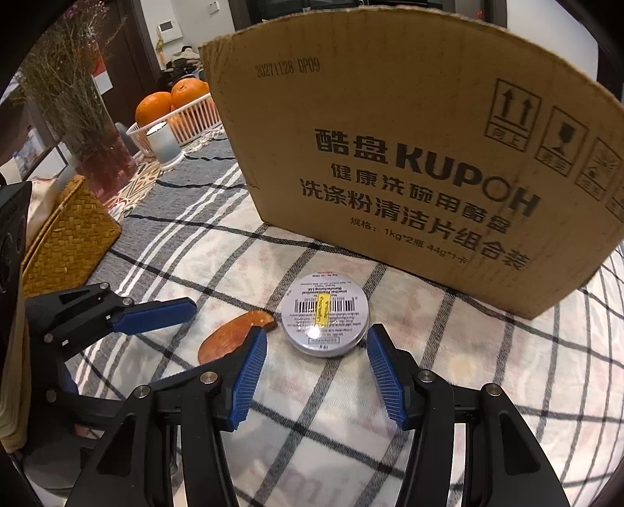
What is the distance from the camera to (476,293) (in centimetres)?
13.1

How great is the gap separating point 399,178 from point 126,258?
0.272 meters

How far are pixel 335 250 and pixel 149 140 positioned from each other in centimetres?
34.1

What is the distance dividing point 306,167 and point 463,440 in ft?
0.583

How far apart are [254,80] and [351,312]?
128 millimetres

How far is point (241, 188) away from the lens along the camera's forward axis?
0.232 metres

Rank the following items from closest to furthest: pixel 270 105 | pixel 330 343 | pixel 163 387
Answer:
pixel 163 387 < pixel 270 105 < pixel 330 343

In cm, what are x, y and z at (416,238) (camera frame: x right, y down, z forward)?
(5.5, -1.7, 12.3)

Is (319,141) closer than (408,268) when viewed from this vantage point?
Yes

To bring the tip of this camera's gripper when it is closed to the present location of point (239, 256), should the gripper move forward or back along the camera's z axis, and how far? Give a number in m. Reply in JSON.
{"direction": "forward", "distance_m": 0.054}

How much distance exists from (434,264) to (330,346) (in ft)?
0.256

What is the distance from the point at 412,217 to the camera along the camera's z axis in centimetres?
11.2

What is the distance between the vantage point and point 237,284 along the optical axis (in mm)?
169

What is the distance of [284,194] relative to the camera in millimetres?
150

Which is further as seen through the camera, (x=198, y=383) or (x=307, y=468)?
(x=307, y=468)

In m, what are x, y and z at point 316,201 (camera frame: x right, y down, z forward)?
(0.000, -0.040, 0.141)

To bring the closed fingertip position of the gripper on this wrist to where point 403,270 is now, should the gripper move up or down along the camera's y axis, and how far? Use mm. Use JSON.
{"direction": "up", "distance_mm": 35}

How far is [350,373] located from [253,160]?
139mm

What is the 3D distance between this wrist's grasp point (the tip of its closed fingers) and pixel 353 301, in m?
0.027

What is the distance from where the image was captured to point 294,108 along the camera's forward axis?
0.090 m

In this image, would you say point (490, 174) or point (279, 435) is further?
point (279, 435)

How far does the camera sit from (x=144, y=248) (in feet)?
0.685

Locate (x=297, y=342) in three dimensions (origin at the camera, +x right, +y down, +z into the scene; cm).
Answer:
(-0.9, 3.8, 12.1)

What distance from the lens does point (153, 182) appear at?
0.297 m

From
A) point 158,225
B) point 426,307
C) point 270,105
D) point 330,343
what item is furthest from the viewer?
point 158,225

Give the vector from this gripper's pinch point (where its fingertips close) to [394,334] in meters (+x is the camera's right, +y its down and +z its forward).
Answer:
(0.046, 0.003, 0.005)

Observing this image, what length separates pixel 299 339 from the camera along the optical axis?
12.2 cm
